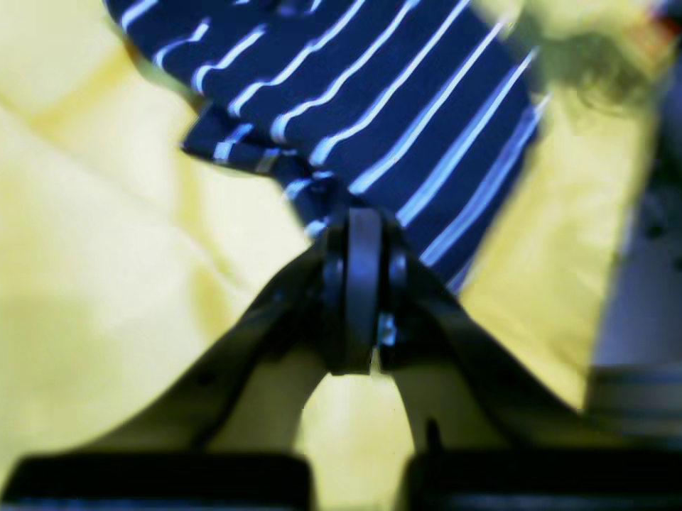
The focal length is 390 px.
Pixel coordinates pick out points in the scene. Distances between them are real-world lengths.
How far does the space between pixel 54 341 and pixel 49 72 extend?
0.133 meters

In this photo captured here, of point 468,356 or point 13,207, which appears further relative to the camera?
point 13,207

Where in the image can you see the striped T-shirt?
[393,91]

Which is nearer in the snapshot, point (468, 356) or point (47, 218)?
point (468, 356)

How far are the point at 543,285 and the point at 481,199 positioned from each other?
0.083 m

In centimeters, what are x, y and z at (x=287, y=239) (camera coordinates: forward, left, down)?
(21.4, 2.9, -0.9)

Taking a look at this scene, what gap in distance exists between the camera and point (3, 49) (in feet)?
0.630

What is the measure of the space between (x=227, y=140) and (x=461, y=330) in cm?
18.6

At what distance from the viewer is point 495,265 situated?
277mm

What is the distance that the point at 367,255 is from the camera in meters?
0.097

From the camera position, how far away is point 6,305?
165 mm

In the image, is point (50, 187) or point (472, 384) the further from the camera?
point (50, 187)

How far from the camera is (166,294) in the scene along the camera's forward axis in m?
0.185

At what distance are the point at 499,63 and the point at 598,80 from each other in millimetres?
172

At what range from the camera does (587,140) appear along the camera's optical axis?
1.184 feet

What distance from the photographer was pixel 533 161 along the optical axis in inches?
12.69

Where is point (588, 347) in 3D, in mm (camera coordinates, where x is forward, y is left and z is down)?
(289, -192, 71)

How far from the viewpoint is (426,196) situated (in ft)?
0.856

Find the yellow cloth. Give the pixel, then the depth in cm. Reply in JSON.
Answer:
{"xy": [38, 285], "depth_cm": 17.1}
